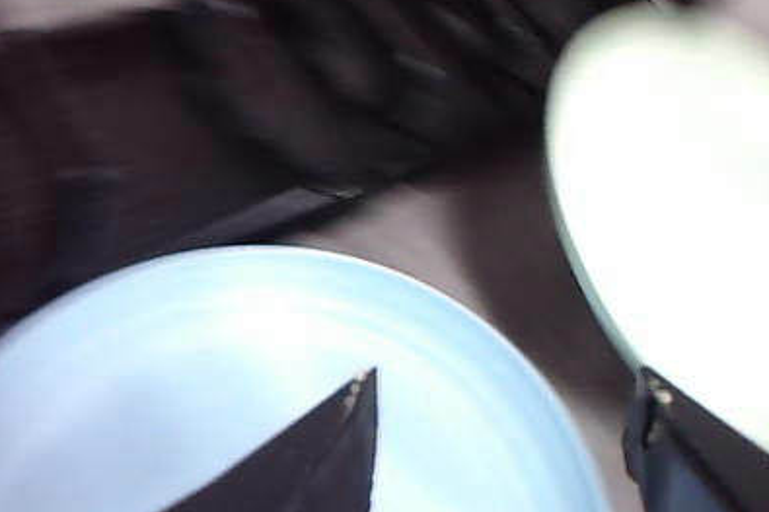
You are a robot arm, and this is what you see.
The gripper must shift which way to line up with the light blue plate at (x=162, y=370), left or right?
left
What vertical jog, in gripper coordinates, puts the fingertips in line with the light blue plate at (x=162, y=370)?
down 7.4 centimetres
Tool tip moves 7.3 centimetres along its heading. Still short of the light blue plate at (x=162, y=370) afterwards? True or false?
true
